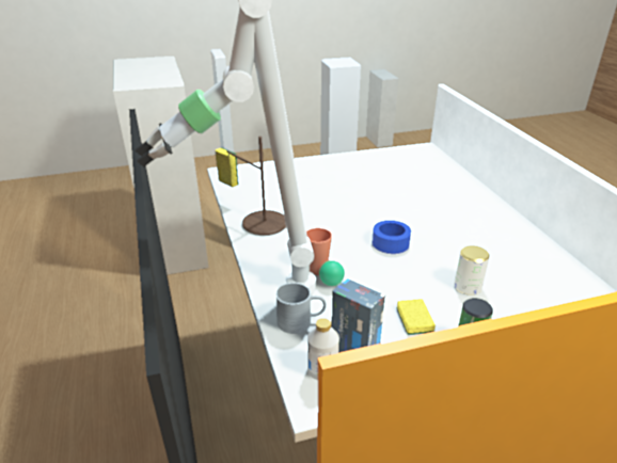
how far away is the mug at [296, 313] from the can at [471, 269]
Answer:
0.45 m
How far off is the mug at [296, 313] from whoever took this picture?
Answer:
1.18 m
distance camera the can at [471, 269]
Answer:
1.28 m
Is the sponge at [226, 168] more remote from the camera than the bottle at [320, 345]? Answer yes or no.
Answer:
yes
